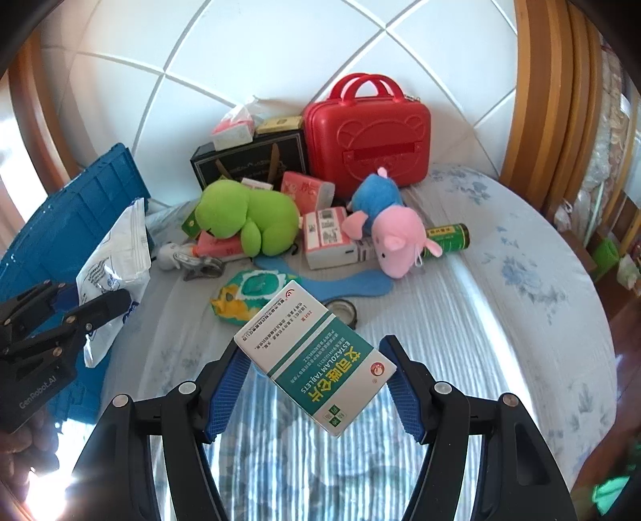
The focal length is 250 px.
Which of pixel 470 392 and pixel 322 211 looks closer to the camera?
pixel 470 392

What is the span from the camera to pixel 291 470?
242mm

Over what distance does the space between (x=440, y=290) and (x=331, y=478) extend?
1.119 feet

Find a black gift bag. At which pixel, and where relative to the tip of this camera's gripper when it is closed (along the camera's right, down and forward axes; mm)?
(248, 160), offset (-159, -305, 396)

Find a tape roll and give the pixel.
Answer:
(343,310)

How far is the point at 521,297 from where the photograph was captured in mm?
347

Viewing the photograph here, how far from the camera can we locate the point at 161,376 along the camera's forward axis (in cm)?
33.9

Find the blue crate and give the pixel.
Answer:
(80,200)

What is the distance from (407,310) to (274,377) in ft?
1.092

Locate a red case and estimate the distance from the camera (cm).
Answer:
(367, 136), 46.1 cm

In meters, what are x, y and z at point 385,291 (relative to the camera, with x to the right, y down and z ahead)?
(0.116, 0.030, 0.400)

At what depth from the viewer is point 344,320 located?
37.8 centimetres

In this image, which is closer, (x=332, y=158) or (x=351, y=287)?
(x=351, y=287)

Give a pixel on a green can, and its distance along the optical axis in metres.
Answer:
(448,237), 0.399 metres

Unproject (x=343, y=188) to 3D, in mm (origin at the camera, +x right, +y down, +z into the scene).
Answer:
(64, -195, 542)

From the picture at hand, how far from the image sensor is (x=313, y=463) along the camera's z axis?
0.247 metres

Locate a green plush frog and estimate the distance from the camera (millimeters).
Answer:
(248, 216), 433 millimeters

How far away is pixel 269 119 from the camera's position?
22.08 inches

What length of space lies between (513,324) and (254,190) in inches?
20.96

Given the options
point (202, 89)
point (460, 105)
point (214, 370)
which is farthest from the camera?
point (460, 105)

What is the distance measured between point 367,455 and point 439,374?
0.493 feet

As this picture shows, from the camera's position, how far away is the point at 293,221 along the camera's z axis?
18.07 inches

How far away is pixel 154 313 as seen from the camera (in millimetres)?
432
